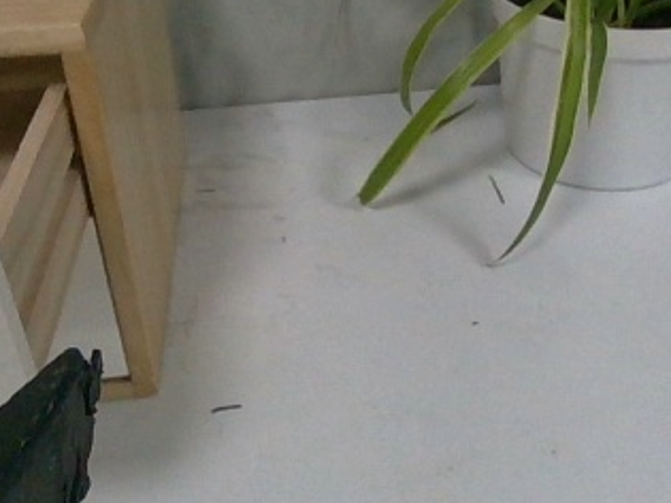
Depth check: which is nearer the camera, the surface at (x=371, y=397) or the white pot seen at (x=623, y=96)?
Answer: the surface at (x=371, y=397)
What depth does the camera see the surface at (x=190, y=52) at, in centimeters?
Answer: 69.0 centimeters
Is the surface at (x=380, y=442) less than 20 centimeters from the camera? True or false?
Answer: false
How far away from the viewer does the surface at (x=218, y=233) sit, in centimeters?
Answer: 59.0 centimeters
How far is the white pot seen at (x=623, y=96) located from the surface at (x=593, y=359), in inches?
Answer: 7.1 inches
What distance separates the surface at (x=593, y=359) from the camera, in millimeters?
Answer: 482 millimeters
